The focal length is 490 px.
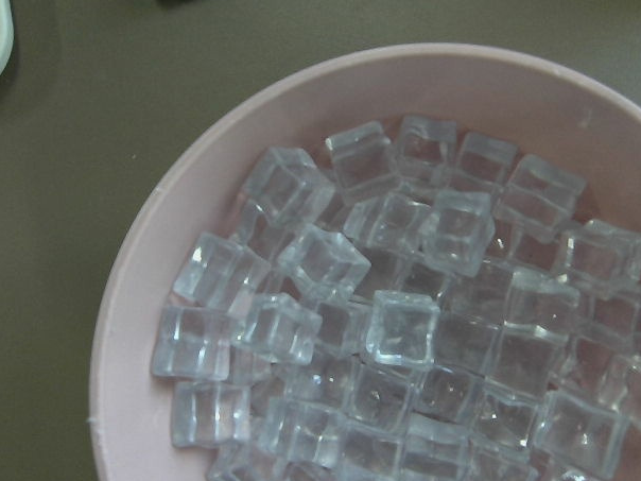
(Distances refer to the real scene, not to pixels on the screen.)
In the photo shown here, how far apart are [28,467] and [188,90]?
0.199 meters

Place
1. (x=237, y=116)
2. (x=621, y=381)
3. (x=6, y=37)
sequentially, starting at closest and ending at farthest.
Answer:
(x=237, y=116)
(x=621, y=381)
(x=6, y=37)

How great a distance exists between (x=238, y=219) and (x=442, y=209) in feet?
0.249

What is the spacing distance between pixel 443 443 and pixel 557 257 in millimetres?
84

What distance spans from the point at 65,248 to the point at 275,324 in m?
0.125

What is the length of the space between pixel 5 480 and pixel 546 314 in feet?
0.846

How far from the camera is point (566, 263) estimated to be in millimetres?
184

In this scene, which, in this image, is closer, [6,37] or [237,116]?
[237,116]

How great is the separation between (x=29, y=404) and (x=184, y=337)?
121mm

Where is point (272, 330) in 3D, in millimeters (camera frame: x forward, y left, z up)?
(183, 18, -34)

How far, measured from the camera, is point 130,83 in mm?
244

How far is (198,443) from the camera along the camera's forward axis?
0.178 m

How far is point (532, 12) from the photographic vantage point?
0.809ft

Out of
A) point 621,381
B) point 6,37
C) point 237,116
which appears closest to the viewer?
point 237,116

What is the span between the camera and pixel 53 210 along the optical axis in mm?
241

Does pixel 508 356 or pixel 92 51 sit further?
pixel 92 51

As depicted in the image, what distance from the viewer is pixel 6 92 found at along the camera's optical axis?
0.243 m

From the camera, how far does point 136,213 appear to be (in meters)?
0.241

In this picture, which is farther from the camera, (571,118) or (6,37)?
(6,37)

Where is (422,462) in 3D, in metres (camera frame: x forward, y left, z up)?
(0.189, -0.040, -0.086)

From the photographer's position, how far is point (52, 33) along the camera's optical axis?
24.5 centimetres

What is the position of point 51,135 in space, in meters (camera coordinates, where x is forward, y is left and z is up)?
(0.243, 0.133, 0.052)

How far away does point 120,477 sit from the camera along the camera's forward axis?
148 mm
